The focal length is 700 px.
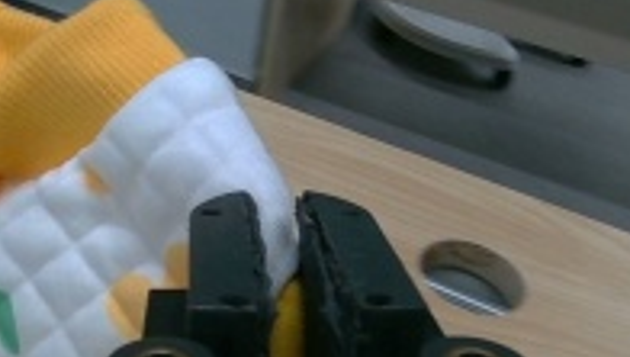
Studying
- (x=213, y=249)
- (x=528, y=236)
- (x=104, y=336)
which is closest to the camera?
(x=213, y=249)

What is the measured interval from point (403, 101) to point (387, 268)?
1.59m

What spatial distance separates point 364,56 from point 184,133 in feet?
5.62

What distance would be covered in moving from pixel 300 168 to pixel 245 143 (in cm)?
24.9

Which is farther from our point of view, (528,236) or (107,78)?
(528,236)

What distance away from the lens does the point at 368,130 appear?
4.989 ft

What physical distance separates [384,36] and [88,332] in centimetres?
183.3

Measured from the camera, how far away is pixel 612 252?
37.2 cm

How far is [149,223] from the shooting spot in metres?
0.14

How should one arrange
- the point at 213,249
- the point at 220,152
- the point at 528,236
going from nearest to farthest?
the point at 213,249, the point at 220,152, the point at 528,236

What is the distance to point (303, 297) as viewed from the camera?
97 mm

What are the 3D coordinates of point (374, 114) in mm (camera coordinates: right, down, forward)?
(124, -140, 1586)

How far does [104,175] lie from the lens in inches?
6.00

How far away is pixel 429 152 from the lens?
4.900ft

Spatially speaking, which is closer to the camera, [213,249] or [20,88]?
[213,249]

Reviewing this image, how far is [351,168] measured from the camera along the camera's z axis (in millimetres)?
389

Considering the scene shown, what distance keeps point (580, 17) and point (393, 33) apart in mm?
747

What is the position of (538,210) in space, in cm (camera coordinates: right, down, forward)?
(11.7, 1.8, 39.1)

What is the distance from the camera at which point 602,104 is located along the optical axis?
1.82 meters

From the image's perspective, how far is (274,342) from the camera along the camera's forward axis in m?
0.09

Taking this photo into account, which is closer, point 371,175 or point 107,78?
point 107,78

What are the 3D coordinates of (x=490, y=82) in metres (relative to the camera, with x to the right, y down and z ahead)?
(0.422, -0.235, 1.811)

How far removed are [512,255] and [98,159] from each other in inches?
9.87
